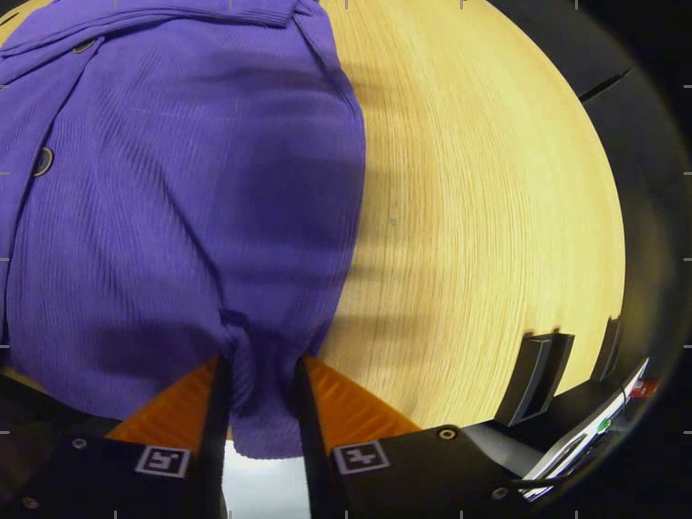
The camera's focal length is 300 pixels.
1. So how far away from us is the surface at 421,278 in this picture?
~153 millimeters.
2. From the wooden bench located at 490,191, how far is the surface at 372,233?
~97 millimeters.
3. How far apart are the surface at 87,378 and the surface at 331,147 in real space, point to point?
~188 millimeters.
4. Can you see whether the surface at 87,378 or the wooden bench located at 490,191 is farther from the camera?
The wooden bench located at 490,191.
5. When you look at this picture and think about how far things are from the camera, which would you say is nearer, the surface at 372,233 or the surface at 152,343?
The surface at 152,343.
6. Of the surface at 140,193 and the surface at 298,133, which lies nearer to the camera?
The surface at 140,193.
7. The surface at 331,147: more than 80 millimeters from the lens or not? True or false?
True.
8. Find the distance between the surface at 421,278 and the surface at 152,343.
~138 millimeters.
